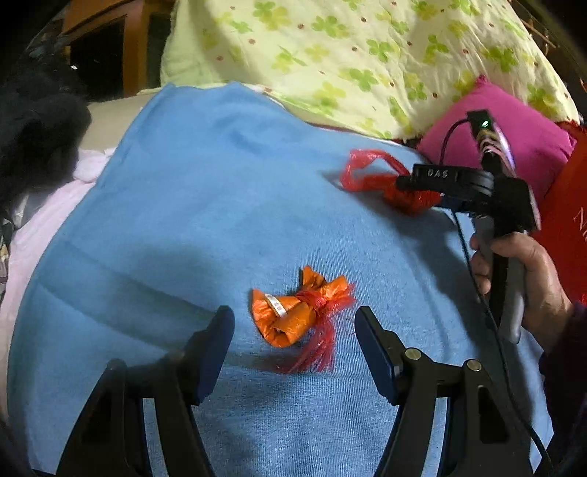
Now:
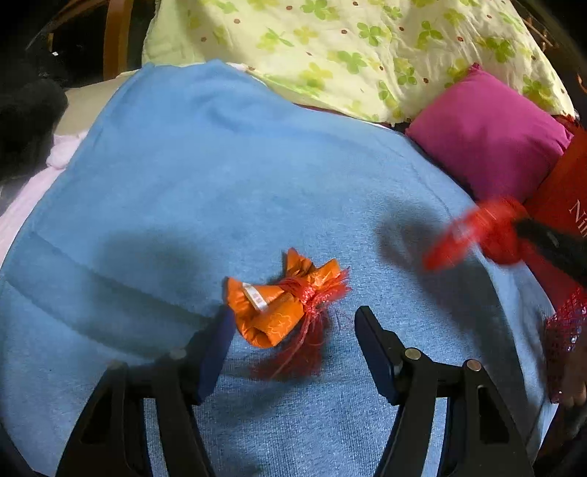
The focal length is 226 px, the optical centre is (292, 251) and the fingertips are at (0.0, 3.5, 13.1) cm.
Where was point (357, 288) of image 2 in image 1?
[366, 298]
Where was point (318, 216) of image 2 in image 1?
[333, 235]
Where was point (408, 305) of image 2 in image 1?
[412, 313]
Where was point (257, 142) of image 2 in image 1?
[276, 164]
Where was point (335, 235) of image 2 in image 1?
[348, 252]
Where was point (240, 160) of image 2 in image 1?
[261, 181]
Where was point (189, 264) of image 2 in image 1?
[220, 276]
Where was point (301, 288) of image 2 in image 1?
[314, 298]
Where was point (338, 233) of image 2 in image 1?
[351, 251]
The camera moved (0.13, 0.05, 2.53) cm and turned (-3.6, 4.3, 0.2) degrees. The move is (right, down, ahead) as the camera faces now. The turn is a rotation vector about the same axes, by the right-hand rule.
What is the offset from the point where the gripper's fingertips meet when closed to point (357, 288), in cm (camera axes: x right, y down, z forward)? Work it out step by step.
Match in image 1: (366, 298)
Lens distortion: too large to triangulate
Estimated depth: about 15.5 cm
Right of the camera: about 4.6 cm
Down from the camera: about 2.7 cm
Offset = (right, down, depth) - fingertips = (4.6, 2.7, 15.5) - (0.0, 3.5, 13.1) = (4.6, -0.8, 2.4) cm
If I closed now, would that point be between the fingertips? no
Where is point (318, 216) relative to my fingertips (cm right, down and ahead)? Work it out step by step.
Match in image 1: (333, 235)
Lens distortion: small
With the camera's turn undone = (333, 235) rotated by (3.6, -4.3, -0.2) degrees = (316, 221)
Shift in y = 221 - 216 = 5 px, too small to triangulate
Estimated depth: about 19.5 cm
Right of the camera = (x - centre x) * depth / focal length = (318 - 292) * 19.5 / 226 = 2.2 cm
Down from the camera = (y - centre y) * depth / focal length = (216 - 251) * 19.5 / 226 = -3.0 cm
Offset = (right, down, depth) - fingertips = (2.2, -3.0, 19.5) - (0.0, 3.5, 13.1) = (2.2, -6.5, 6.4) cm
If I closed now, would that point be between the fingertips? no
